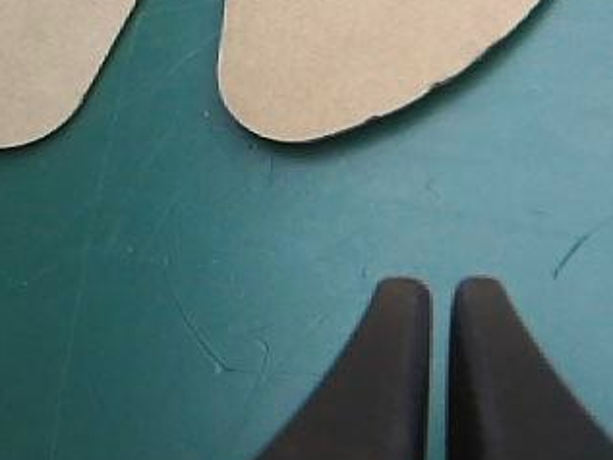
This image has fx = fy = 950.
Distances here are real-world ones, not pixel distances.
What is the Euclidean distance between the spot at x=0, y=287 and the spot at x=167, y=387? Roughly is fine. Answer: As the crow flies, the spot at x=0, y=287 to the spot at x=167, y=387 is 5cm.
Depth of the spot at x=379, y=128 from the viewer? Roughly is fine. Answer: Relative to the camera, the spot at x=379, y=128 sits at a depth of 22cm.
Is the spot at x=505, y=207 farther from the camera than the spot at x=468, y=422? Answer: yes
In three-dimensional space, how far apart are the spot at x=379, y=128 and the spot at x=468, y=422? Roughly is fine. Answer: The distance separating the spot at x=379, y=128 and the spot at x=468, y=422 is roughly 14cm.
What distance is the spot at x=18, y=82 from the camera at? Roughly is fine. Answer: The image puts the spot at x=18, y=82 at a depth of 24cm.
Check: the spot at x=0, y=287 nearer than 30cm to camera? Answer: yes
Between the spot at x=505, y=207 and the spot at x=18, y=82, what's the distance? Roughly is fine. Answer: The distance separating the spot at x=505, y=207 and the spot at x=18, y=82 is roughly 12cm.
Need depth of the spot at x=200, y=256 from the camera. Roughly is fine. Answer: The estimated depth of the spot at x=200, y=256 from the camera is 22cm.
